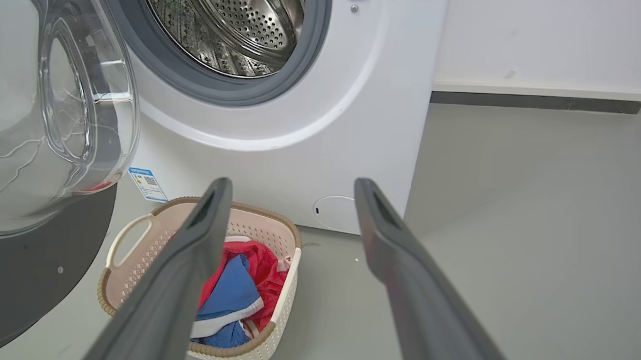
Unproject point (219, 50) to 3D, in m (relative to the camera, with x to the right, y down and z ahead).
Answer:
(-0.259, -0.332, 0.762)

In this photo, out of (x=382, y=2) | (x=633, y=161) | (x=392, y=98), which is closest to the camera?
(x=382, y=2)

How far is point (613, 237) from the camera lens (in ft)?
2.20

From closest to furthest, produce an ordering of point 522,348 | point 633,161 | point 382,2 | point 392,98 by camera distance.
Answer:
point 382,2 → point 392,98 → point 522,348 → point 633,161

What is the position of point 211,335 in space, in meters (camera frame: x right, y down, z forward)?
(-0.174, 0.248, 0.484)

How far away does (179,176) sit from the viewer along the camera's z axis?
0.64 m

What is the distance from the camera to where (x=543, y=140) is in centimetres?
89.6

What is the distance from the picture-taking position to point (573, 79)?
92.5 cm

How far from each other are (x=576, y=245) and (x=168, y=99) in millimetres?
831

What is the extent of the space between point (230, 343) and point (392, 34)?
1.594 ft

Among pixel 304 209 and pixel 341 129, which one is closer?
pixel 341 129

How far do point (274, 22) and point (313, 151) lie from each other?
437 mm

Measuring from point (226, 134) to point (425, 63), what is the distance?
1.115ft

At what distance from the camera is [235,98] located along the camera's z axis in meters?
0.49

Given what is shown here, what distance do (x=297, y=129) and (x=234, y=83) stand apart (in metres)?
0.13

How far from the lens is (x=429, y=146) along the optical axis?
89.7 centimetres

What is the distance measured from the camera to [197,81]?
0.50m

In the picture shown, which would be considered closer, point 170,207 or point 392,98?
point 392,98

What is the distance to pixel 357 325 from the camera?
1.828 feet

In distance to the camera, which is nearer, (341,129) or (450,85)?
(341,129)

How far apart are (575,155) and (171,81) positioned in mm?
971

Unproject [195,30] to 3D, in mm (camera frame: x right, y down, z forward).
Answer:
(-304, -366, 717)

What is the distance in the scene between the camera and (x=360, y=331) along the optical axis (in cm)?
55.1
